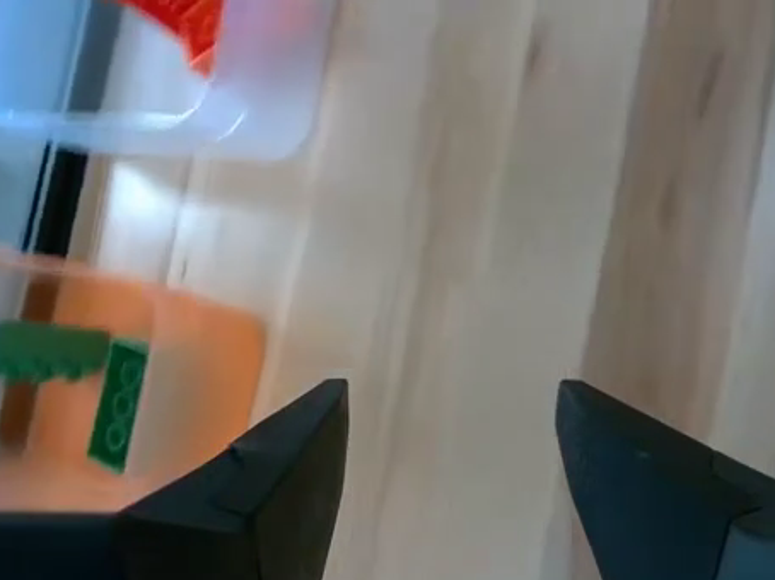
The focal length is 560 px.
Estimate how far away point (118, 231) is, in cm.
31.8
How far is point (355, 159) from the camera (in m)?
0.249
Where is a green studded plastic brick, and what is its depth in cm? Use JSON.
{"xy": [34, 352], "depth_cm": 27.2}
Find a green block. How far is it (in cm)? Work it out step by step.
Pixel: (113, 425)
Edges: (105, 464), (131, 342)
Span in pixels = sqrt((131 - 105)^2 + (464 - 342)^2) = 125 px
Physical span ≈ 6.4 cm
Depth = focal length * physical span / span in pixels = 560 * 6.4 / 125 = 28.7 cm
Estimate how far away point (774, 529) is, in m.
0.056
